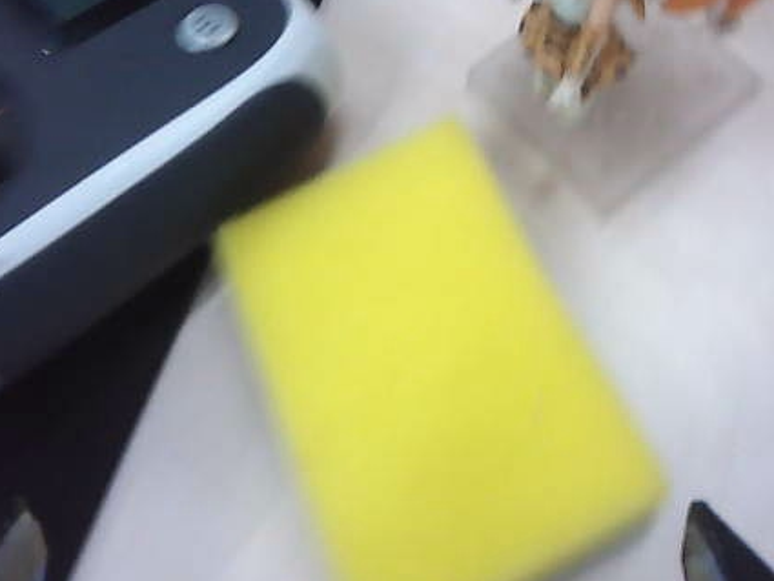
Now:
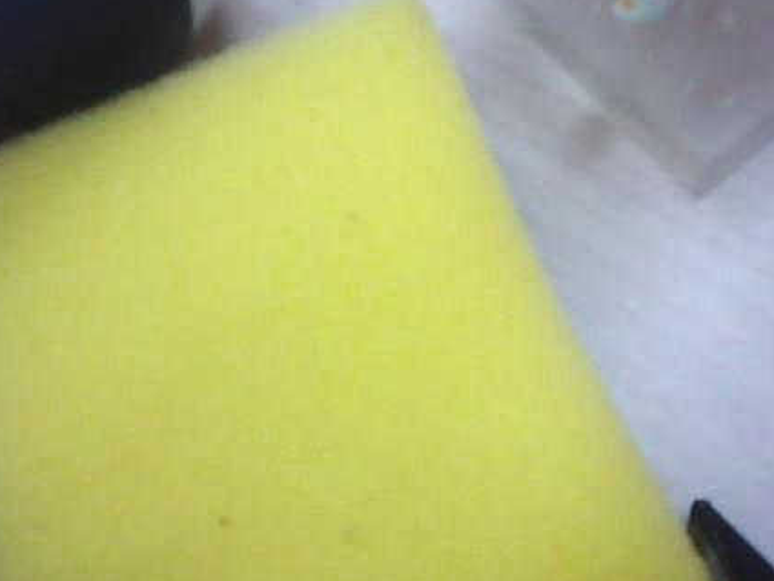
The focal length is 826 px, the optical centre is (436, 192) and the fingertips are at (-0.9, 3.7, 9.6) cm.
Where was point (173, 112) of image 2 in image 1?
[342, 186]
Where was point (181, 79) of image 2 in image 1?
[342, 167]
